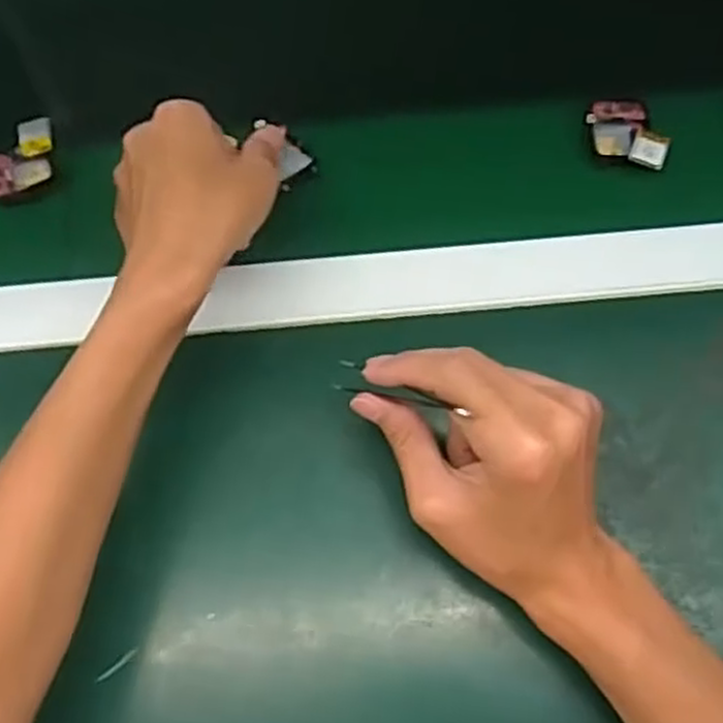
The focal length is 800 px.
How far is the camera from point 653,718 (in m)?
0.338

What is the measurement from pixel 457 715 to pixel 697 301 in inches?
10.27

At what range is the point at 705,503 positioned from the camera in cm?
41.2

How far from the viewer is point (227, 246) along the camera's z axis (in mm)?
386

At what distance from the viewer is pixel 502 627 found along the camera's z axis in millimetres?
396

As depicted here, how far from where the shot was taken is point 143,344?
0.359m

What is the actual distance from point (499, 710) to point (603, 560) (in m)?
0.096

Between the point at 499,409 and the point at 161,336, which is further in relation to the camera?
the point at 161,336

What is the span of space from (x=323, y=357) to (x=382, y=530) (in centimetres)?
9.9

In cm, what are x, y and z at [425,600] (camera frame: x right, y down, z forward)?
(3.3, 12.4, 40.9)

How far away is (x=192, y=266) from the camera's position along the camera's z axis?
372 mm

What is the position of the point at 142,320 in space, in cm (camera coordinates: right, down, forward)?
(-9.6, -1.7, 35.8)

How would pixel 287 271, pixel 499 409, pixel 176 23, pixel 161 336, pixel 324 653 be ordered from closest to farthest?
pixel 499 409, pixel 161 336, pixel 324 653, pixel 287 271, pixel 176 23

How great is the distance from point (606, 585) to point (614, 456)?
0.285 ft

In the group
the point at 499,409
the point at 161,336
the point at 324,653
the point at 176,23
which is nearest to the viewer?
the point at 499,409

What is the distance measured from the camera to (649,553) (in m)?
0.403

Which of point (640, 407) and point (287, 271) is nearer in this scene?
point (640, 407)

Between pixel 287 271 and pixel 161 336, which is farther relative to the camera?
pixel 287 271

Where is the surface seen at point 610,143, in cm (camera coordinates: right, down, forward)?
(15.1, -13.0, 49.1)

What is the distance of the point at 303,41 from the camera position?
0.663m

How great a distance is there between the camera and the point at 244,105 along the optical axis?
0.684m

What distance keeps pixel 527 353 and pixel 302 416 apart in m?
0.132

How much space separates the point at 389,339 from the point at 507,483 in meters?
0.150
